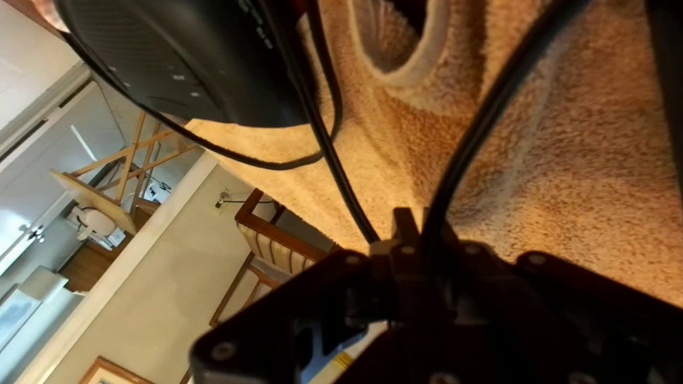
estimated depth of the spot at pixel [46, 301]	355 cm
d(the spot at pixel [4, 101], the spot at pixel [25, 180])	58 cm
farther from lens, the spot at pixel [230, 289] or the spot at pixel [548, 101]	the spot at pixel [230, 289]
